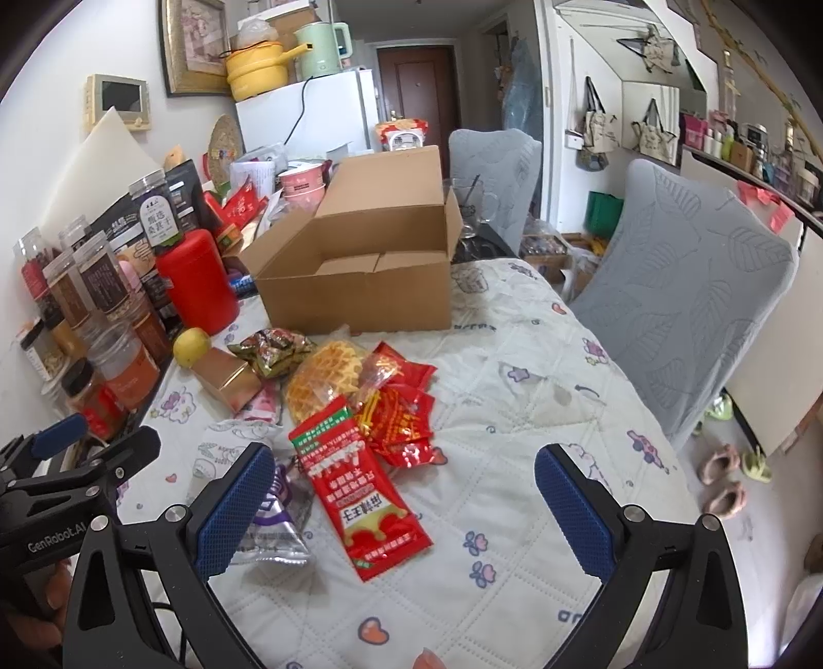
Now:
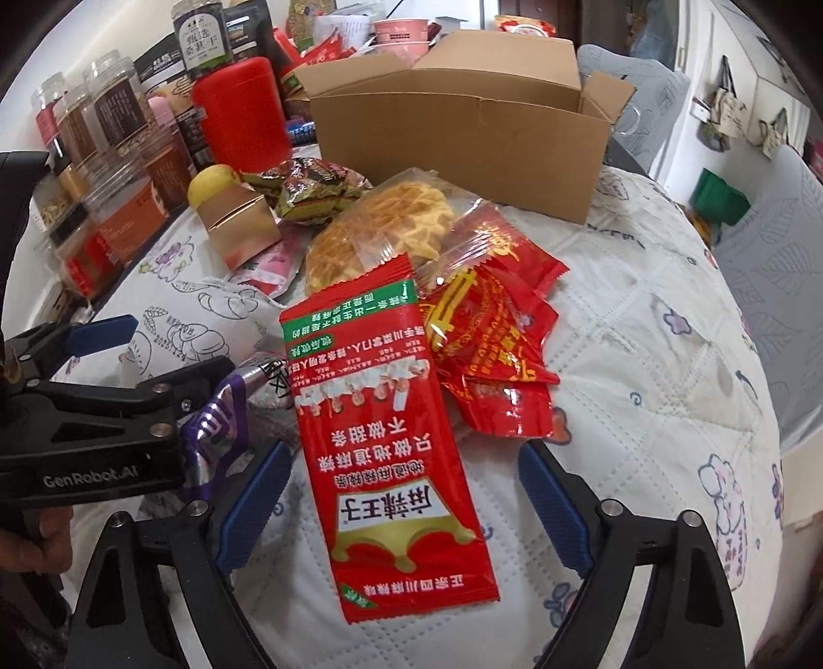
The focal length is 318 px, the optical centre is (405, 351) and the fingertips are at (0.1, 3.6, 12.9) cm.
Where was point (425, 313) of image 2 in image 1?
[358, 420]
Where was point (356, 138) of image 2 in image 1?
[291, 304]
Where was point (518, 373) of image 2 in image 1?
[409, 436]
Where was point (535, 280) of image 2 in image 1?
[416, 382]
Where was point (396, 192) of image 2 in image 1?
[328, 352]
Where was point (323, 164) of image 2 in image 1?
[277, 334]
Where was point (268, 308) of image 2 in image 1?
[274, 430]
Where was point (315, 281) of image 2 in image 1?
[298, 414]
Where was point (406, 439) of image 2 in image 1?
[363, 475]
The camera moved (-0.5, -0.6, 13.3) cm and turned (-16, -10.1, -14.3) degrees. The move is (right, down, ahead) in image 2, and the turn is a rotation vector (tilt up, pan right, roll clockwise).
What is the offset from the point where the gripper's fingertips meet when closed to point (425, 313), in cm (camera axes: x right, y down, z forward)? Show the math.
Match in image 1: (358, 420)
Lens distortion: too large to triangulate
Estimated depth ≈ 11.4 cm
Right of the camera = (x - centre x) · depth / focal length = (425 - 405) · 11.4 / 318 = 0.7 cm
Down from the camera = (y - centre y) · depth / focal length = (313 - 351) · 11.4 / 318 = -1.4 cm
Offset = (right, down, depth) - fingertips = (0.7, -1.4, 11.4) - (0.1, 3.6, 12.9) = (0.6, -5.0, -1.5) cm
Between the fingers? no
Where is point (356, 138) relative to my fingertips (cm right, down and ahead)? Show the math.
Match in image 1: (291, 304)
Lens distortion: too large to triangulate
Estimated depth ≈ 21.1 cm
Right of the camera ≈ -3.9 cm
Down from the camera ≈ -17.1 cm
Offset = (right, down, depth) - fingertips = (-3.9, -17.1, 21.1) - (0.1, 3.6, 12.9) = (-4.0, -20.7, 8.2) cm
Between the fingers? no
